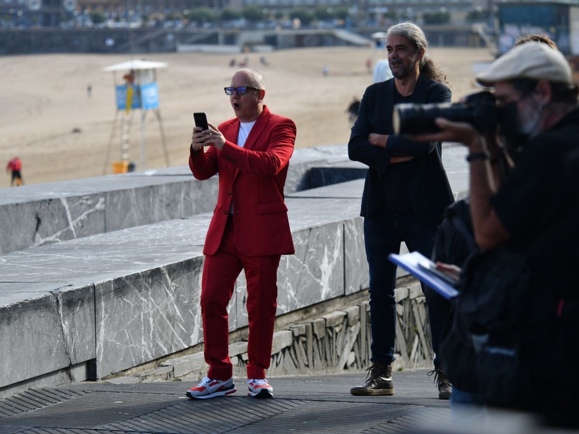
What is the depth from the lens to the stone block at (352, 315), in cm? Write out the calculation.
Opposite edges: (352, 306), (352, 326)
True size across the line of sight ≈ 14.8 cm
Size in the image = 326 − 306 = 20 px
Focal length ≈ 1890 px
Distance = focal length × true size ÷ size in the image = 1890 × 14.8 ÷ 20 = 1398.6 cm
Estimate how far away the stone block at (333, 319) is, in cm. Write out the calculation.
Opposite edges: (325, 322), (346, 314)
True size across the line of sight ≈ 16.2 cm
Size in the image = √((346 − 325)² + (322 − 314)²) = 22 px
Distance = focal length × true size ÷ size in the image = 1890 × 16.2 ÷ 22 = 1391.7 cm
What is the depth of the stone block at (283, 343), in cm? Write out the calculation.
Opposite edges: (279, 330), (279, 351)
True size across the line of sight ≈ 14.2 cm
Size in the image = 351 − 330 = 21 px
Distance = focal length × true size ÷ size in the image = 1890 × 14.2 ÷ 21 = 1278.0 cm
